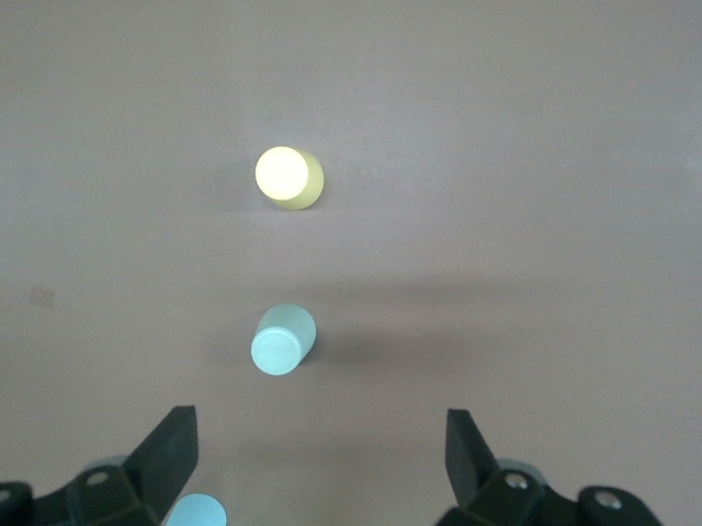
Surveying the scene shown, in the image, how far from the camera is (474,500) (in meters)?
0.102

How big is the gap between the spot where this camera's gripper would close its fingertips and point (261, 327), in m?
0.338

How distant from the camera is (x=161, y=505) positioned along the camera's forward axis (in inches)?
4.76

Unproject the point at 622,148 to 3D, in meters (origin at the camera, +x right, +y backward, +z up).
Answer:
(0.331, -0.519, 0.144)

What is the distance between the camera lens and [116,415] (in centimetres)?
57.1

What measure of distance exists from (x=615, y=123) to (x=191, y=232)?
0.545 meters

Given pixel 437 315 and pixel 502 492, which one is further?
pixel 437 315

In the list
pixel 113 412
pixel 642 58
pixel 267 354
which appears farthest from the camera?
pixel 113 412

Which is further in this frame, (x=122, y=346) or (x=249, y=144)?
(x=122, y=346)

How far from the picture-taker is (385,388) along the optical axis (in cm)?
56.0

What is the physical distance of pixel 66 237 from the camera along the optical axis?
21.38 inches

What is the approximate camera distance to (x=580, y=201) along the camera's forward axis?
52.7 cm

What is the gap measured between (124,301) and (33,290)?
4.79 inches

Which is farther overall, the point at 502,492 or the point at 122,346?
the point at 122,346

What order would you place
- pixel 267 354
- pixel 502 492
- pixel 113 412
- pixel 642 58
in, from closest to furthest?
pixel 502 492
pixel 267 354
pixel 642 58
pixel 113 412

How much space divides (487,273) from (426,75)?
10.10 inches

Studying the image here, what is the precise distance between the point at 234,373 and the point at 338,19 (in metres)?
0.464

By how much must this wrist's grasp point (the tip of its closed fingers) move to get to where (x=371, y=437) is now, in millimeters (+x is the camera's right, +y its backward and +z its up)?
(34, -405, -173)

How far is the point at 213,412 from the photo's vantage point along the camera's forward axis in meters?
0.568

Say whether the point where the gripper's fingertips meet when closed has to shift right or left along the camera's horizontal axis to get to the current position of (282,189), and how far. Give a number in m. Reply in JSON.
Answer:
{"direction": "left", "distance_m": 0.065}

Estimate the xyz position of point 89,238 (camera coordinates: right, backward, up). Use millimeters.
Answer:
(-341, -543, 34)

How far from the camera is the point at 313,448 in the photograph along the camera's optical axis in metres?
0.572

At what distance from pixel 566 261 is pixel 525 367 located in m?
0.147

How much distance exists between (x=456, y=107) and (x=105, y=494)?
51.8 centimetres

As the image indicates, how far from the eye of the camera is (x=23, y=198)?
538 millimetres

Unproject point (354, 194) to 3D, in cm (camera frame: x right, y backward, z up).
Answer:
(0.1, -53.1, 8.8)

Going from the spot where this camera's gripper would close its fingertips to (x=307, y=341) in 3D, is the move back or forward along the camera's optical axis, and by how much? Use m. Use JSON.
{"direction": "forward", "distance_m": 0.344}
